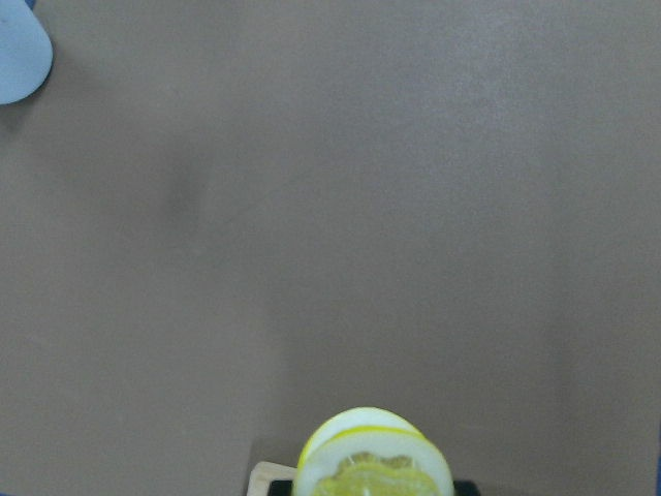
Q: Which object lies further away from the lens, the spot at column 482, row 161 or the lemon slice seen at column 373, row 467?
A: The spot at column 482, row 161
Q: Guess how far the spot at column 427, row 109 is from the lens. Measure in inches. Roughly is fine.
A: 11 in
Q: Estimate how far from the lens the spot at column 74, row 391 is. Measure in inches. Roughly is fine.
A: 10 in
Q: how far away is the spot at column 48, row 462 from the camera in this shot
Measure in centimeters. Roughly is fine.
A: 24 cm
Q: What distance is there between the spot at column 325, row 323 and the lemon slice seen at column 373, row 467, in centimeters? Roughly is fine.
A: 12 cm
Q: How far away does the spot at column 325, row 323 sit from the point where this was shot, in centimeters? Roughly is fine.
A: 25 cm
